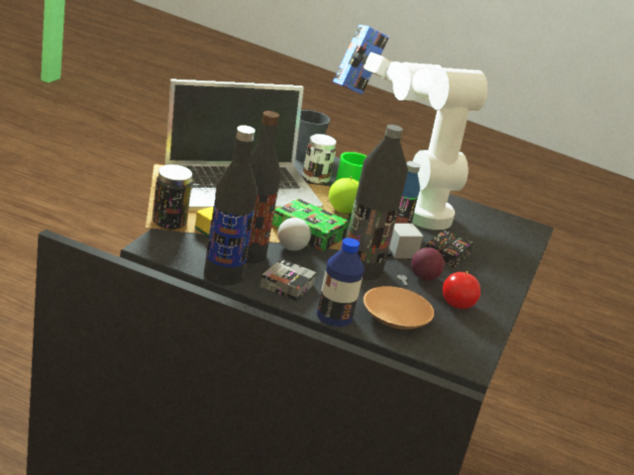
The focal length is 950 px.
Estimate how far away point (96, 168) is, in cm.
355.8
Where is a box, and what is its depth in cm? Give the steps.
Location: (353, 65)
Opposite edges: (348, 87), (374, 29)
Size in the image = √((374 − 348)² + (87 − 29)²) = 64 px
True size ≈ 16.3 cm
Depth = focal length × true size ÷ size in the image = 950 × 16.3 ÷ 64 = 242.0 cm
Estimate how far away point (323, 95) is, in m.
4.76
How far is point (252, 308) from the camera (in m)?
1.47
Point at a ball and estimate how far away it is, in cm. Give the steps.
Location: (293, 234)
Opposite edges: (278, 234), (309, 234)
Size in the image = 309 − 278 = 31 px
True size ≈ 6.2 cm
Depth = focal length × true size ÷ size in the image = 950 × 6.2 ÷ 31 = 190.0 cm
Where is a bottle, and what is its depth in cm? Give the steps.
Location: (341, 285)
Opposite edges: (332, 325), (351, 238)
Size in the image = √((351 − 332)² + (325 − 238)²) = 89 px
True size ≈ 16.6 cm
Depth = focal length × true size ÷ size in the image = 950 × 16.6 ÷ 89 = 177.2 cm
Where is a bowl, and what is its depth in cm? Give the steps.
Location: (398, 307)
Opposite edges: (364, 299), (432, 316)
Size in the image = √((432 − 364)² + (316 − 299)²) = 70 px
True size ≈ 13.1 cm
Depth = focal length × true size ÷ size in the image = 950 × 13.1 ÷ 70 = 177.8 cm
